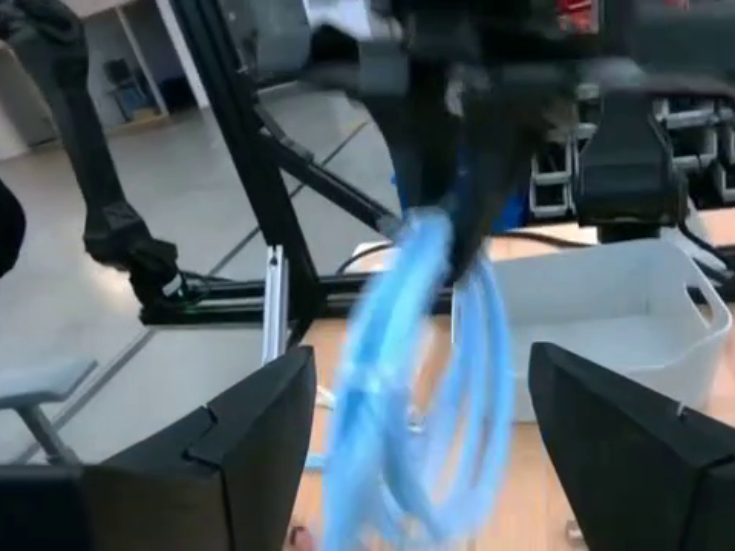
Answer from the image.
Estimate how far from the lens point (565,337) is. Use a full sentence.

Point (565,337) sits 46.9 centimetres from the camera.

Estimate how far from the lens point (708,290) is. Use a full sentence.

Point (708,290) sits 36.6 centimetres from the camera.

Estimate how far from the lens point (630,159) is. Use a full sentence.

Point (630,159) sits 41.2 centimetres from the camera.

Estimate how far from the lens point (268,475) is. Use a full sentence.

Point (268,475) sits 7.3 centimetres from the camera.

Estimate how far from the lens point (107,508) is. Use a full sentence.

Point (107,508) sits 3.7 centimetres from the camera.

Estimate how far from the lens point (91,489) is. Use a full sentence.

Point (91,489) sits 3.5 centimetres from the camera.

